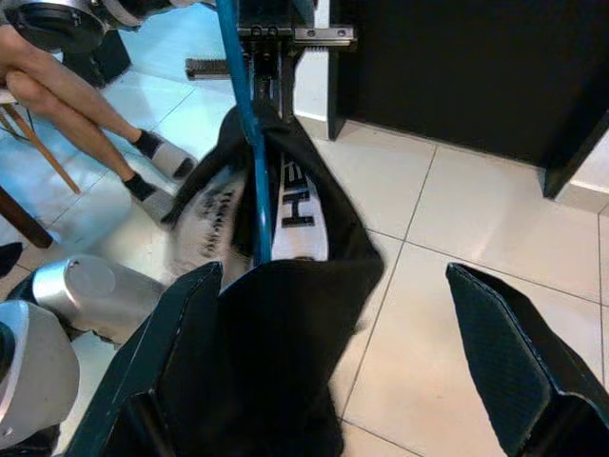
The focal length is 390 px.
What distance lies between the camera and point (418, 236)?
1.129m

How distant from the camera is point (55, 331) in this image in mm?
322

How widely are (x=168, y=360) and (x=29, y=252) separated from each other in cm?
133.5

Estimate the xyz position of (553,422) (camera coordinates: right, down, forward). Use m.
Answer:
(0.044, 0.036, 0.067)

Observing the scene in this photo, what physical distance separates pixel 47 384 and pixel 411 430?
81.7 cm

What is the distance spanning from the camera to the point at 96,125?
1.192m

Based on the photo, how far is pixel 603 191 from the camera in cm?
107.8

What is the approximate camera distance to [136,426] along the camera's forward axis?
67 mm

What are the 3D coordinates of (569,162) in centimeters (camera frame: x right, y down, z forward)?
(76.3, -16.6, 110.0)

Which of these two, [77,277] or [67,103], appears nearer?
[77,277]

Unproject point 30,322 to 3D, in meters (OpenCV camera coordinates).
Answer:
(-0.218, 0.081, 0.302)

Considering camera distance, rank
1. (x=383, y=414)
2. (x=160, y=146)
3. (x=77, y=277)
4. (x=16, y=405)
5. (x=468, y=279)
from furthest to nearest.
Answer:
(x=160, y=146) → (x=383, y=414) → (x=77, y=277) → (x=16, y=405) → (x=468, y=279)

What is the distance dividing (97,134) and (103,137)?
1.9cm

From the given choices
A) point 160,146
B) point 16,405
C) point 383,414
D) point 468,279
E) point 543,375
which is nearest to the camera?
point 543,375

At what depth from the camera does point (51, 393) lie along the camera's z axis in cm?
30.0

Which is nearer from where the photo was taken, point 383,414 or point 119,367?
point 119,367

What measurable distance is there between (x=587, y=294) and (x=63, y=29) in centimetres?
121.3

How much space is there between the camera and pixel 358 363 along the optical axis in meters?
0.962

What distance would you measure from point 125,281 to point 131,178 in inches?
35.31

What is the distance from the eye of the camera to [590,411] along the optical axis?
0.063 metres

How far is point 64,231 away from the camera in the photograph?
119.2cm

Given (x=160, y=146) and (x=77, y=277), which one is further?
(x=160, y=146)

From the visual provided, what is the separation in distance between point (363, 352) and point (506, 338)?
95.2 cm
